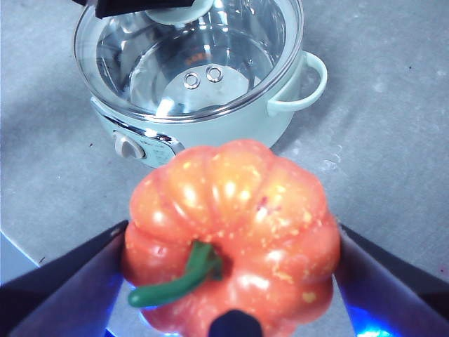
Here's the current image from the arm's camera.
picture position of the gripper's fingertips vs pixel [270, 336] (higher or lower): higher
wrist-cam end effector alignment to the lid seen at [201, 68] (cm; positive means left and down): [4.1, -3.9]
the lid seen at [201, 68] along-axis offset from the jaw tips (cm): 37.8
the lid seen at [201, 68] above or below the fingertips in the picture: above
